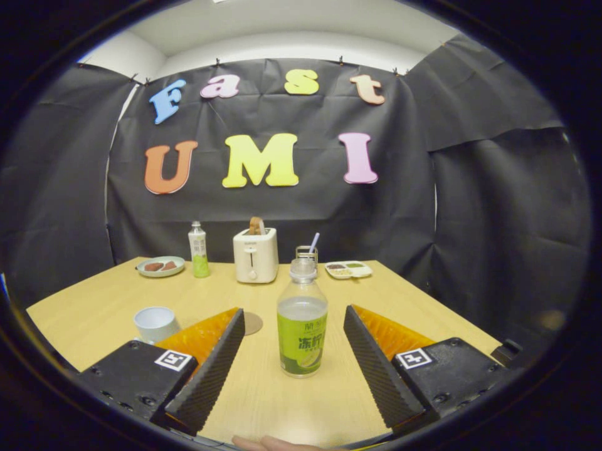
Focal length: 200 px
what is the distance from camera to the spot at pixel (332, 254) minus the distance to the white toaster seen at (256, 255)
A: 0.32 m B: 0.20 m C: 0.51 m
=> A
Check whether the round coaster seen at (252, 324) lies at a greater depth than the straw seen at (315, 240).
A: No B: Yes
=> A
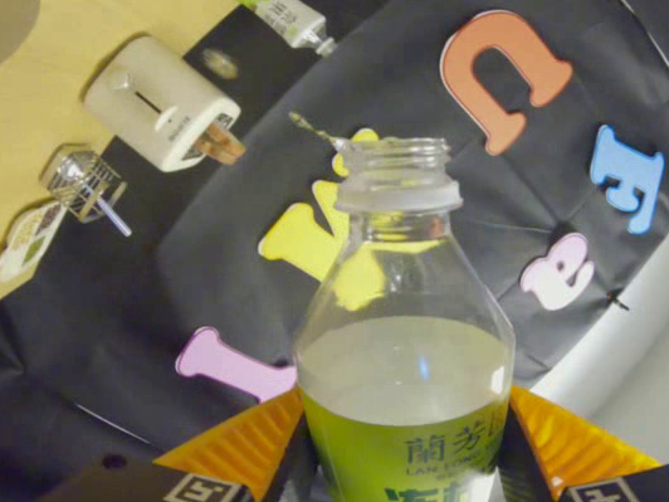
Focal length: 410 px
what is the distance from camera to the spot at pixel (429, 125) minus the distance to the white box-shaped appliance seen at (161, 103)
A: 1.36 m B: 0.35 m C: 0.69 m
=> B
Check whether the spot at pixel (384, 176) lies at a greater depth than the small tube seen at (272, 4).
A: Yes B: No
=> B
